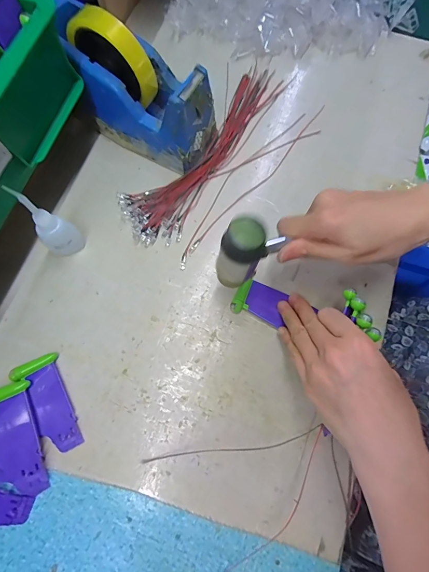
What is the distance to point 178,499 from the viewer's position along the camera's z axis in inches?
10.99

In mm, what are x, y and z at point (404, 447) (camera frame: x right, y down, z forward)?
(126, 106, 207)

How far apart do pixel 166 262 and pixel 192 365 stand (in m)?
0.114

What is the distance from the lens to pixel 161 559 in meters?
0.265

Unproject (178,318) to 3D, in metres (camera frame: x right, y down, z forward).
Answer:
(-0.037, 0.033, 0.326)

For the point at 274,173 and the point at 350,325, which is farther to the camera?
the point at 274,173

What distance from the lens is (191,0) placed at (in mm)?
435

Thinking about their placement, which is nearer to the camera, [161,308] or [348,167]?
[161,308]

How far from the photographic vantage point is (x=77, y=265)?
33.9 cm

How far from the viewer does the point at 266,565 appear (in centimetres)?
26.4

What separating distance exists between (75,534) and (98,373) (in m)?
0.132

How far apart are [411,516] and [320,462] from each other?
0.318ft

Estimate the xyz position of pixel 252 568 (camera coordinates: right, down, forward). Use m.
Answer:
(0.032, 0.236, 0.263)

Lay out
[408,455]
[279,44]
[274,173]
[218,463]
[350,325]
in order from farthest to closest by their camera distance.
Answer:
1. [279,44]
2. [274,173]
3. [218,463]
4. [350,325]
5. [408,455]

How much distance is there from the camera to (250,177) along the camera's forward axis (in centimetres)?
37.5

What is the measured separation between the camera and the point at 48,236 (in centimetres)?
30.6

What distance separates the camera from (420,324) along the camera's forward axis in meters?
0.401

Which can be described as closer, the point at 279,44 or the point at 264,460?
the point at 264,460

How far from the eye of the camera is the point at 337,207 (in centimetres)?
24.9

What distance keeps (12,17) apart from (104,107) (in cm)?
10.3

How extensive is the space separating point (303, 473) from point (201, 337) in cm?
15.6

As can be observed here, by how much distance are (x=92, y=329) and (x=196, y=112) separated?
0.248 metres

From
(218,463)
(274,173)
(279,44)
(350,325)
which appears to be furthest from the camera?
(279,44)
